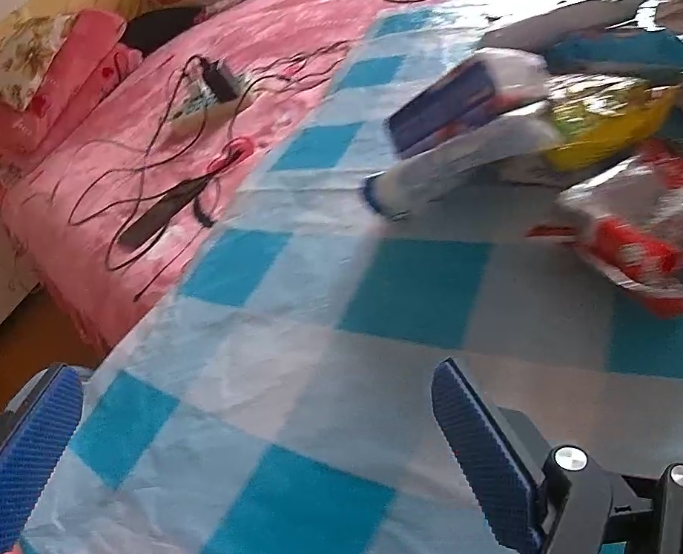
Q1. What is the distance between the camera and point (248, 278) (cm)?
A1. 24.5

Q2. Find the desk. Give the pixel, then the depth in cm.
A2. (332, 418), 16.9 centimetres

